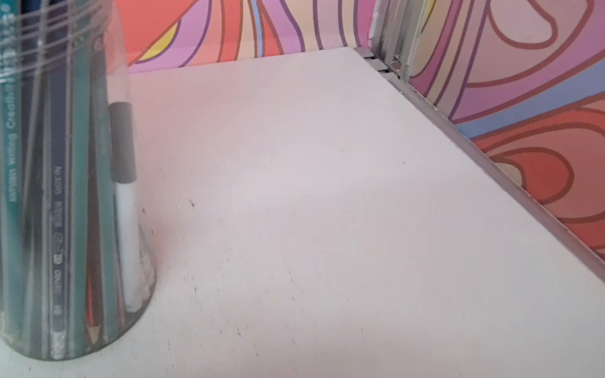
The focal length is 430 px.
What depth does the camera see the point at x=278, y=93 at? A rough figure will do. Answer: roughly 38 centimetres
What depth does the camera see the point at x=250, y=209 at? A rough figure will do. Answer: roughly 27 centimetres
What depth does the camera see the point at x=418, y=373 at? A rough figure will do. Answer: roughly 21 centimetres
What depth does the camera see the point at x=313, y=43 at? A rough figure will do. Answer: roughly 48 centimetres
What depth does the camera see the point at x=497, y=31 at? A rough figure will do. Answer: roughly 39 centimetres
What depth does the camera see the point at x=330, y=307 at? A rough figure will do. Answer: roughly 23 centimetres
